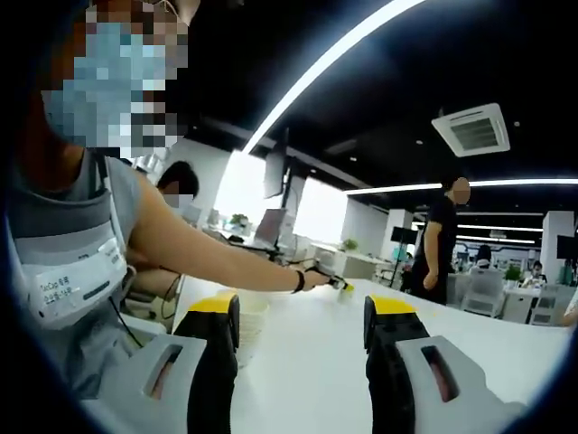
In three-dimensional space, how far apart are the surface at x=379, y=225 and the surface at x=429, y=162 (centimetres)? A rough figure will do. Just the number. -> 406
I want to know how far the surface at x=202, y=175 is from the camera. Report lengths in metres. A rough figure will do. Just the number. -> 4.61
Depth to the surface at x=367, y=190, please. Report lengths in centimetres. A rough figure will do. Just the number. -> 520
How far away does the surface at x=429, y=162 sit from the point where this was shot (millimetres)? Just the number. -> 3086
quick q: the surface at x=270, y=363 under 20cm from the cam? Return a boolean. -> False
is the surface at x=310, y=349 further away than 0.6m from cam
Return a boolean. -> False
